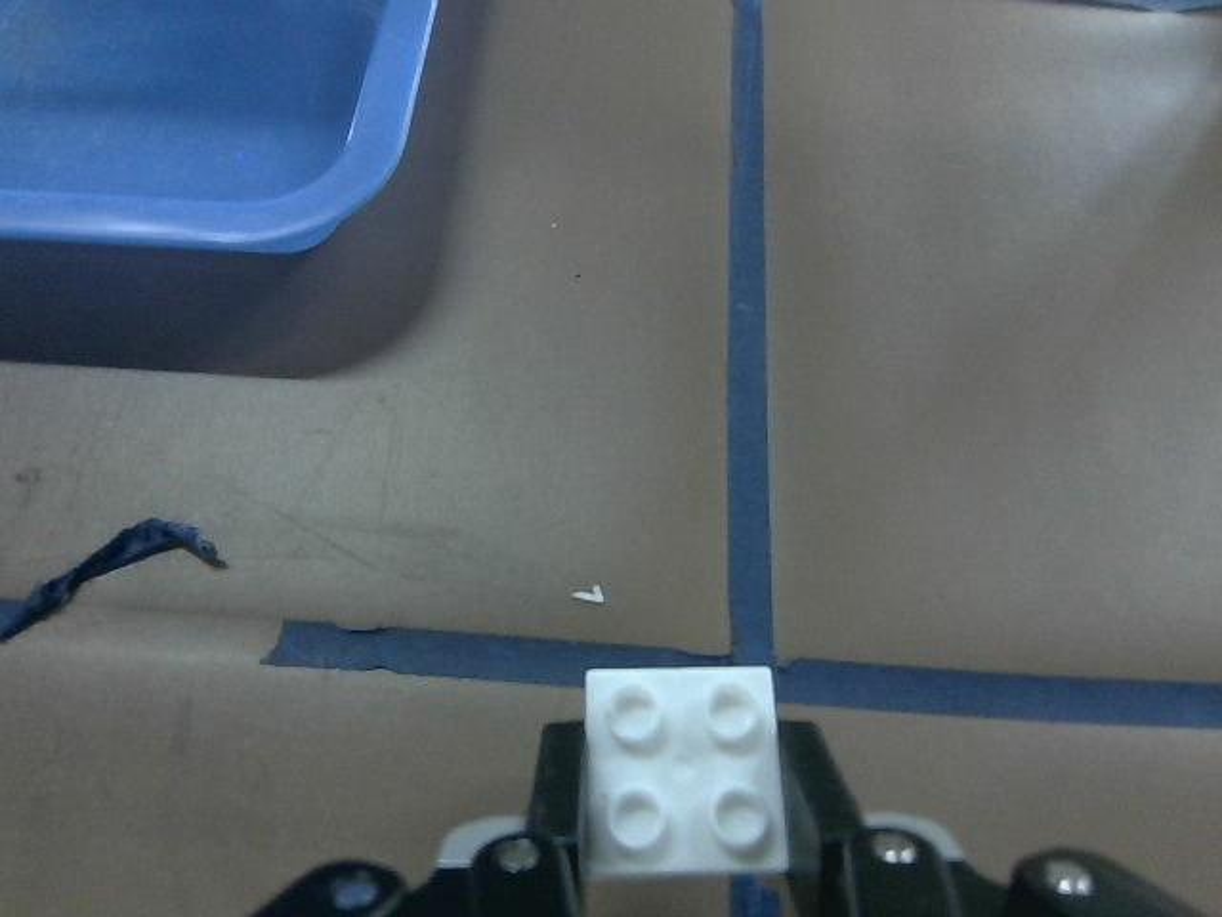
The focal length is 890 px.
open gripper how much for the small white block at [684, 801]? 3.1 centimeters
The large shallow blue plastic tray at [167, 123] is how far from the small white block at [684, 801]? 24.3 centimeters
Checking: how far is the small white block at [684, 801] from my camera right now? 14.1 centimeters
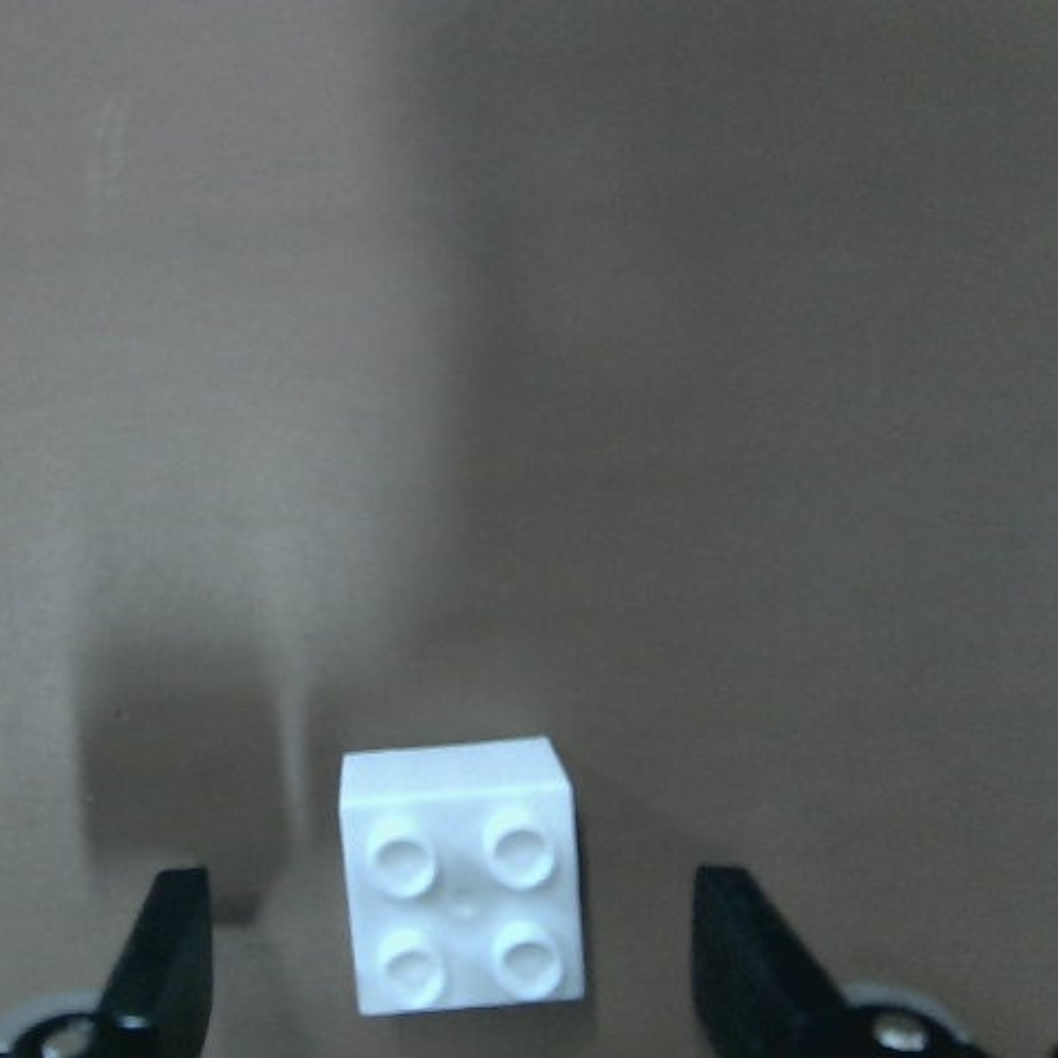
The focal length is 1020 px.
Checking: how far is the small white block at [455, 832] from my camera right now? 14.1 centimeters
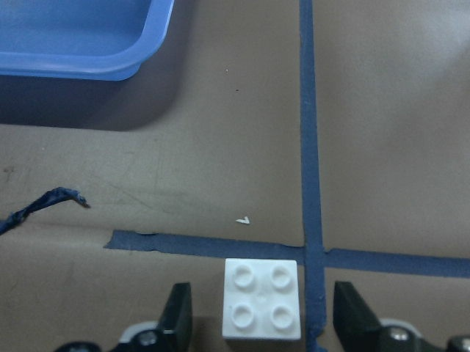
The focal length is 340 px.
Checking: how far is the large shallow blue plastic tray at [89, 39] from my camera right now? 24.3 centimeters
